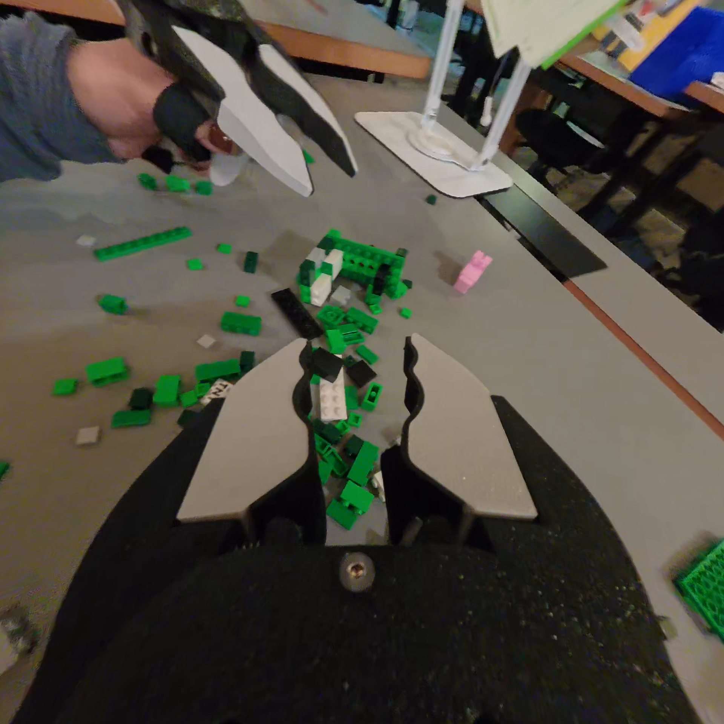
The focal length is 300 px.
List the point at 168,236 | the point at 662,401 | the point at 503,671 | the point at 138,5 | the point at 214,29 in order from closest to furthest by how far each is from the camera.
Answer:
the point at 503,671 → the point at 138,5 → the point at 214,29 → the point at 168,236 → the point at 662,401

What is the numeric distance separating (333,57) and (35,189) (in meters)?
0.52

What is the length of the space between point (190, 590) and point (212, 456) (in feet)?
0.10

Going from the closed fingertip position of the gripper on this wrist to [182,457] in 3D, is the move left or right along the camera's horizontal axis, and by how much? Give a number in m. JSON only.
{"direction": "left", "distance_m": 0.042}

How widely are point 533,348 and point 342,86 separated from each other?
1.810 feet

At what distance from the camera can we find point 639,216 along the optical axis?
145.8 centimetres

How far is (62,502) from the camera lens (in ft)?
0.45

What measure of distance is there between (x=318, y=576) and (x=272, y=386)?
59 millimetres

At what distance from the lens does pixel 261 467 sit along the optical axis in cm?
7.1

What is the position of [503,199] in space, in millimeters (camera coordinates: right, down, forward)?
(200, -229, 429)

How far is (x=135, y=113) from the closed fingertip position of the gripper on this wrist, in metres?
0.19

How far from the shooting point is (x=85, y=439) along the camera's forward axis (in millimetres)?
149

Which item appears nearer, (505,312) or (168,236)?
(168,236)

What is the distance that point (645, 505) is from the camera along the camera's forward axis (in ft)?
0.69

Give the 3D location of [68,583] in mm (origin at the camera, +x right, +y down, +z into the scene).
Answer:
(-120, 90, 124)

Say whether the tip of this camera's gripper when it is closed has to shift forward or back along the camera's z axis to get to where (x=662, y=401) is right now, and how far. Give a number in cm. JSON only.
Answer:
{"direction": "forward", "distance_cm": 13.2}

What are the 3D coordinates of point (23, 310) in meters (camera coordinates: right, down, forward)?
(-0.201, -0.031, 0.180)

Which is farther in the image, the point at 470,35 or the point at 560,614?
the point at 470,35

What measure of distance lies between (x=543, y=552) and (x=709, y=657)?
23.3 centimetres

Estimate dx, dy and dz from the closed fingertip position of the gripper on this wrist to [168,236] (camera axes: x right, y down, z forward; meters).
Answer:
(-0.148, -0.088, 0.090)

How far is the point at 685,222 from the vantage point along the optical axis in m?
2.78

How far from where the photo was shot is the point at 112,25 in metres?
0.40

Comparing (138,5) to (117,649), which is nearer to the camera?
(117,649)

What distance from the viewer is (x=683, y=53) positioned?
3.504 ft

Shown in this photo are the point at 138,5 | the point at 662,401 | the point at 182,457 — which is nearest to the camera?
the point at 182,457

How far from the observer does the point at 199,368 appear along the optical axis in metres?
0.18

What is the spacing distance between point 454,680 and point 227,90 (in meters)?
0.22
